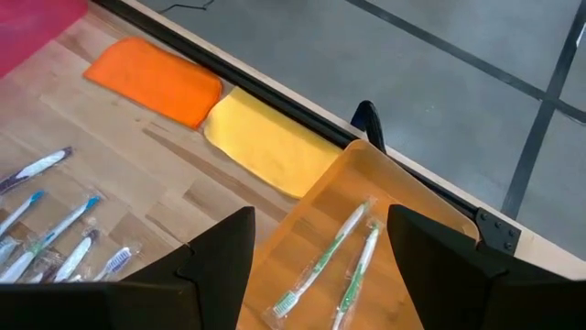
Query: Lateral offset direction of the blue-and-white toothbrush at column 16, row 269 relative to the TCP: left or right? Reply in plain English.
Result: To reach the blue-and-white toothbrush at column 16, row 269, the hand has to go left.
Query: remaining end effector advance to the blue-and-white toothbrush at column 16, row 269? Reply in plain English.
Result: Counting only the direction the gripper points, the blue-and-white toothbrush at column 16, row 269 is ahead of the jaw tips by 0.180 meters.
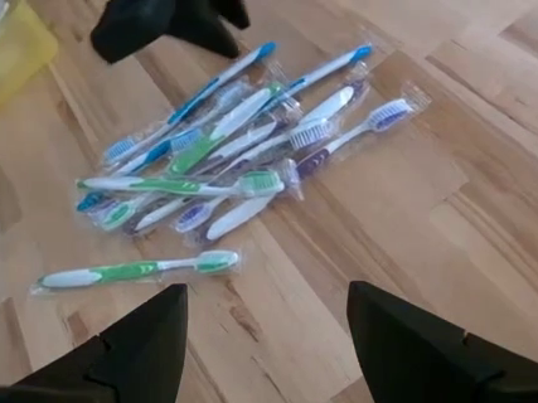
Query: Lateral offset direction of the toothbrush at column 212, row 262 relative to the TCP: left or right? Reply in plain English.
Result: To reach the toothbrush at column 212, row 262, the hand has to go left.
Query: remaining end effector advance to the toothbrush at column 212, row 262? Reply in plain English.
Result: Counting only the direction the gripper points, the toothbrush at column 212, row 262 is ahead of the jaw tips by 0.175 meters.
